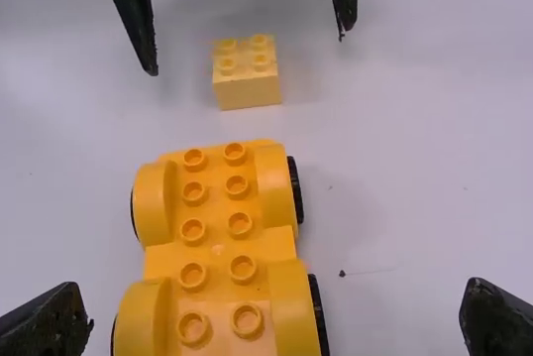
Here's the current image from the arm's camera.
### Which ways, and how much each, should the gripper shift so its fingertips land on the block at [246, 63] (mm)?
13 mm to the left, 32 mm up and 124 mm forward

